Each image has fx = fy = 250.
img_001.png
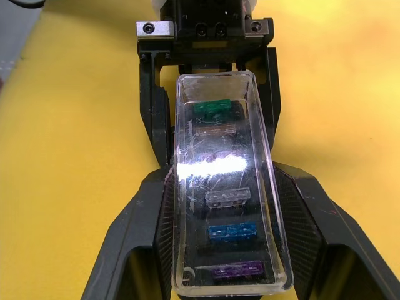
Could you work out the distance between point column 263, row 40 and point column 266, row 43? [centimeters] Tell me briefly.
0.3 centimeters or so.
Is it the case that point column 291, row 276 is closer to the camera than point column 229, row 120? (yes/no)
Yes.
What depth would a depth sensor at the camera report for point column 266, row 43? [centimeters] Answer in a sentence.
That's 13.2 centimeters.
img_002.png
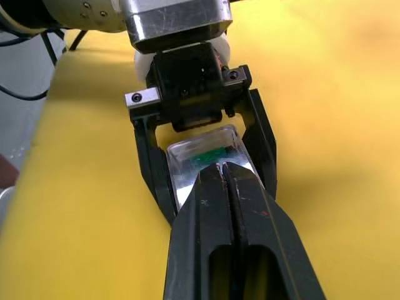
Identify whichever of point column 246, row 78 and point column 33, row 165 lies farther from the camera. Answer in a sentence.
Point column 33, row 165 is more distant.
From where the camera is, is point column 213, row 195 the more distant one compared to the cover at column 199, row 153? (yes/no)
No.
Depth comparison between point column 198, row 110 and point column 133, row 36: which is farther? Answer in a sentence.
It's point column 198, row 110.
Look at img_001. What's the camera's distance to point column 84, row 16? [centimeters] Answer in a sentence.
I'd estimate 20.1 centimeters.
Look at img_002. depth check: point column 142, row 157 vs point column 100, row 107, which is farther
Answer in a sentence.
Point column 100, row 107 is further away.
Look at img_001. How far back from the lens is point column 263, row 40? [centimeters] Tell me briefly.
Approximately 13.1 centimeters.
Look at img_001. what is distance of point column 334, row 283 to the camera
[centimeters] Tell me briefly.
6.1 centimeters.
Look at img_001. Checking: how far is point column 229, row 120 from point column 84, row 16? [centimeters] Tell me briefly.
Roughly 17.2 centimeters in a straight line.
